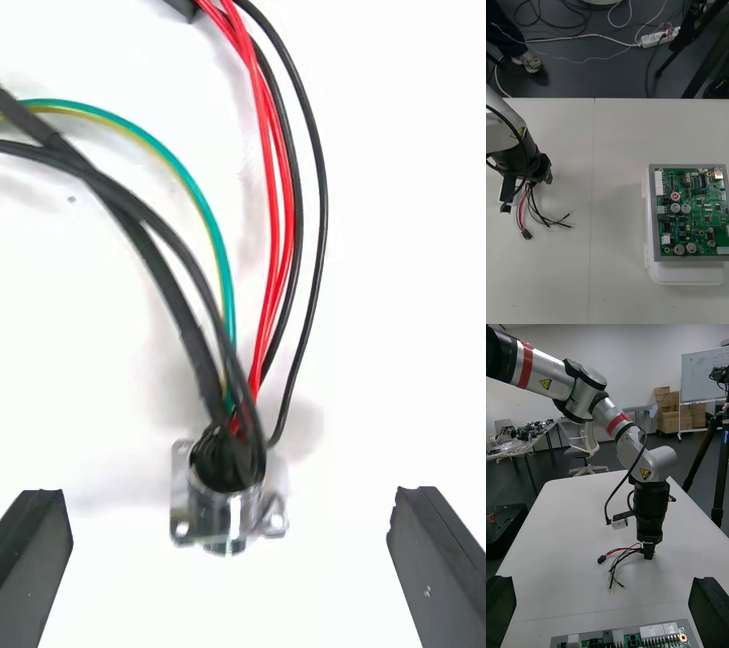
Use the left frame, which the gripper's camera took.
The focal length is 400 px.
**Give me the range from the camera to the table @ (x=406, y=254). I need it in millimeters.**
about 118 mm

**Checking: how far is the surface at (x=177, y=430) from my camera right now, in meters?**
about 0.133 m

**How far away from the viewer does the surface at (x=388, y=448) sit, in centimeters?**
about 13.3 cm

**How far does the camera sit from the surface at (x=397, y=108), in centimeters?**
about 10.9 cm

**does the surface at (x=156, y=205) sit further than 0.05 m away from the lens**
yes

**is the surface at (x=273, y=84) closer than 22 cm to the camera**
yes

